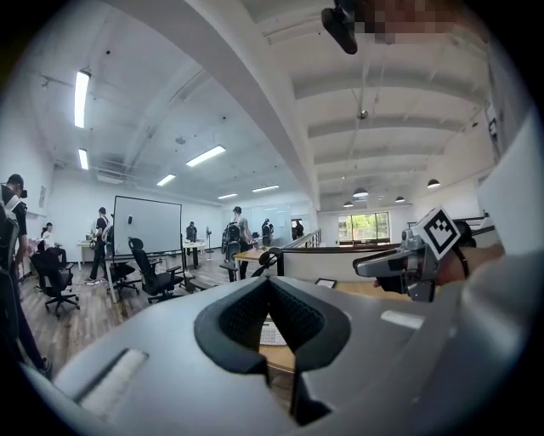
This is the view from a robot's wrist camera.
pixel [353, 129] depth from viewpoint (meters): 2.78
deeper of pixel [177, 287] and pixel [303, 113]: pixel [303, 113]
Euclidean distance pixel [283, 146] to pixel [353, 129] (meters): 2.98
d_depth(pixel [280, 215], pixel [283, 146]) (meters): 4.88
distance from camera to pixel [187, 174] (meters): 4.99
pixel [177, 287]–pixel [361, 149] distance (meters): 6.88
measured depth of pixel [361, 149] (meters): 3.80
